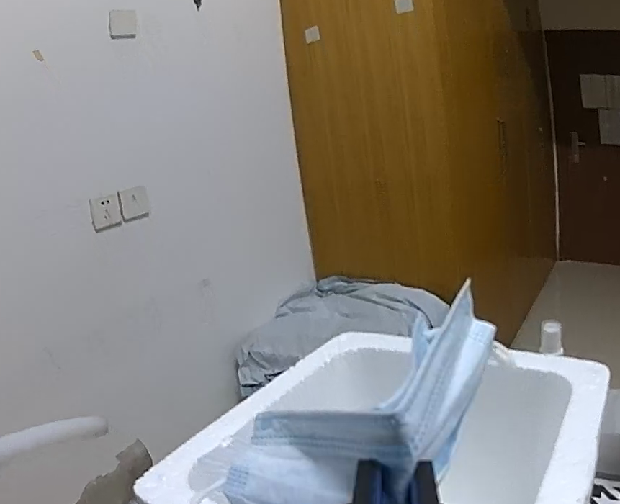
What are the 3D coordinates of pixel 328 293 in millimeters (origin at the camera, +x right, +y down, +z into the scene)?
(68, 156, 1658)

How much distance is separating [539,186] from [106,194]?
260.1 centimetres

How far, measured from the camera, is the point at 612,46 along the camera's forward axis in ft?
8.94

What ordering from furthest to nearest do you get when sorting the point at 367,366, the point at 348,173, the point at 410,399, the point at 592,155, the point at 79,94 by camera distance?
the point at 592,155, the point at 348,173, the point at 79,94, the point at 367,366, the point at 410,399

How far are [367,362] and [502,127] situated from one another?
1908 mm

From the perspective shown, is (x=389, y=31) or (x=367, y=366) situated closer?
(x=367, y=366)

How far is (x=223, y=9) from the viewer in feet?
4.39

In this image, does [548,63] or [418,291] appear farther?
[548,63]

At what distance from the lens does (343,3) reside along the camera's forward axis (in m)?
1.40

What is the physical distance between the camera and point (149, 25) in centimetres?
113.0

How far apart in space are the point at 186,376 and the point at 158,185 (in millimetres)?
561

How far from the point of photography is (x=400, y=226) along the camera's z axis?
4.875ft

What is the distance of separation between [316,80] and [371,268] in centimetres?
73.1

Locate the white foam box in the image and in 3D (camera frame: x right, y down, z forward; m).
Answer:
(565, 445), at (0.098, 0.071, 0.137)

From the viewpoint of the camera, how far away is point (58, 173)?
963 mm

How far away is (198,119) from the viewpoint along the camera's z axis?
4.264ft

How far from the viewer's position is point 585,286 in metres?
2.73

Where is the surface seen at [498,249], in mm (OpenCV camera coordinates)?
(820, -34, 1824)
